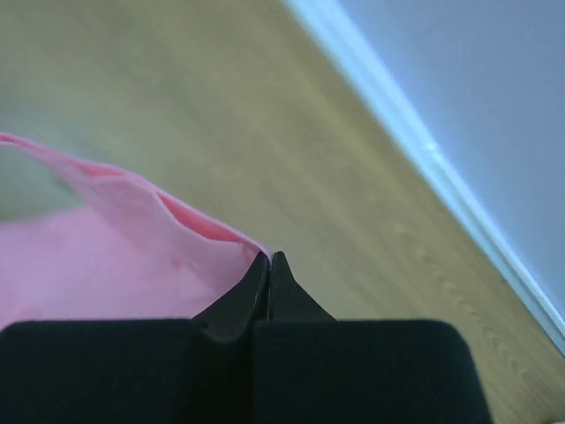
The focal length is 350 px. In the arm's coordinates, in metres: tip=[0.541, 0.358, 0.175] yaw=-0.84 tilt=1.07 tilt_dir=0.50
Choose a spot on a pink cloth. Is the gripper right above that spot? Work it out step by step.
Pink cloth: pixel (134, 253)
Going straight down, the gripper lands at: (207, 264)
Gap right in the picture ~ -0.056 m
Gap up in the picture ~ 0.007 m
Picture right, in the arm's axes = (cos(yaw), sin(yaw)) = (cos(-0.84), sin(-0.84)) = (0.667, -0.745)
Picture up, in the arm's axes = (-sin(yaw), cos(yaw)) = (0.745, 0.667)
Move = gap right * picture right + gap up * picture up = -0.056 * (0.667, -0.745) + 0.007 * (0.745, 0.667) = (-0.032, 0.046) m
Target = tip + move = (0.541, 0.358) + (-0.032, 0.046) = (0.509, 0.404) m
Length of the move = sqrt((-0.032)**2 + 0.046**2) = 0.056 m
Lined up (within 0.02 m)? 0.056 >= 0.02, so no
